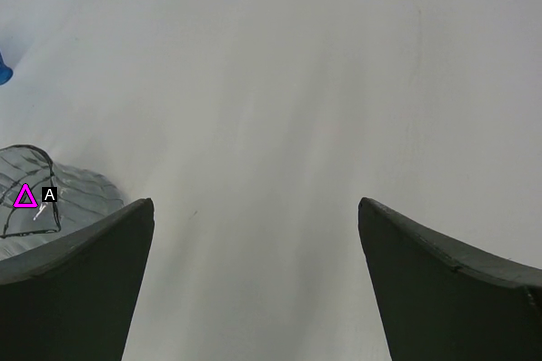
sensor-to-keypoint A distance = 31.8 centimetres
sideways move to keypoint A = Left by 20.7 centimetres
